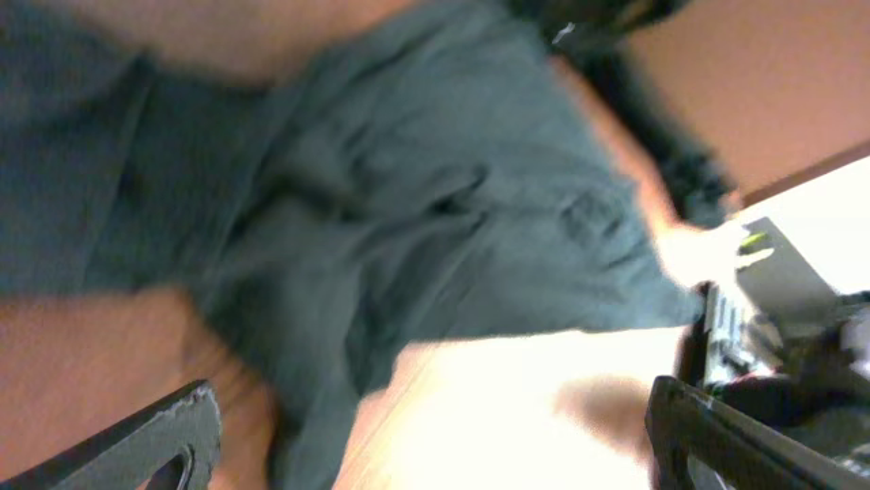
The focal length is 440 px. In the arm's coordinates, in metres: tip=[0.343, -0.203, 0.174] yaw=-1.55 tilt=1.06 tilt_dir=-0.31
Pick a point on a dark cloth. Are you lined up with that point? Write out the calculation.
Dark cloth: pixel (382, 204)
Where the gripper would land if it went straight down: (261, 455)
Error right in the image ≈ 0.041 m
Error up in the image ≈ 0.150 m
Image right, in the arm's axes = (cos(yaw), sin(yaw)) = (cos(-1.55), sin(-1.55)) = (0.021, -1.000)
Image up, in the arm's axes = (-sin(yaw), cos(yaw)) = (1.000, 0.021)
Move = error right * image right + error up * image up = 0.041 * (0.021, -1.000) + 0.150 * (1.000, 0.021) = (0.151, -0.038) m
New position = tip + move = (0.343, -0.203) + (0.151, -0.038) = (0.494, -0.241) m
Length of the move = sqrt(0.151^2 + (-0.038)^2) = 0.156 m
Lined up (within 0.02 m)? 0.156 >= 0.02, so no
